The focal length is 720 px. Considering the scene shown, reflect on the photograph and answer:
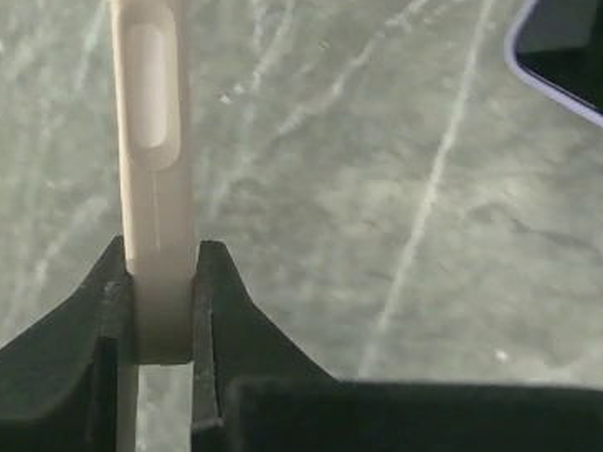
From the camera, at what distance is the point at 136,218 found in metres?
0.12

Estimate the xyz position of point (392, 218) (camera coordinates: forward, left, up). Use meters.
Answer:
(0.305, -0.036, 0.004)

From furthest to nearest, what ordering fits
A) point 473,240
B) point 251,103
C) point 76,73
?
point 76,73
point 251,103
point 473,240

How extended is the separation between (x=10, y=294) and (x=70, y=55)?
0.18m

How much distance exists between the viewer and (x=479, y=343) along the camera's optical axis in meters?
0.28

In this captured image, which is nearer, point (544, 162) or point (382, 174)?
point (544, 162)

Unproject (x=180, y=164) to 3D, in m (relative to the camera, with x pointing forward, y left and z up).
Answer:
(0.114, 0.020, 0.010)

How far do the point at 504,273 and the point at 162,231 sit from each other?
18.6 centimetres

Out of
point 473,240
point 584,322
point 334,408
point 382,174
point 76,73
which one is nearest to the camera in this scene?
point 334,408

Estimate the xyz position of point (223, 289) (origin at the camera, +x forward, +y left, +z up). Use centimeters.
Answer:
(11.1, 1.2, -1.0)

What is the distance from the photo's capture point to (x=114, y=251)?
128mm

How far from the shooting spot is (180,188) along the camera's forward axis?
4.55 inches

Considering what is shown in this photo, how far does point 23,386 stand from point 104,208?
1.223ft

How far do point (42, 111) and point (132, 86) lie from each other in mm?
407

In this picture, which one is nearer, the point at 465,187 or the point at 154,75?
the point at 154,75

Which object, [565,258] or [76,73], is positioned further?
[76,73]

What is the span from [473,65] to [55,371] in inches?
9.26

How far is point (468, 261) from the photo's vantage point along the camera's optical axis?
11.21 inches

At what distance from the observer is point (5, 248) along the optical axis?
51.4 cm

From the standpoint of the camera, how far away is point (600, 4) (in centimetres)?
24.1

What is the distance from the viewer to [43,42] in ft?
1.56

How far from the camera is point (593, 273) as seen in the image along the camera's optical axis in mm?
257
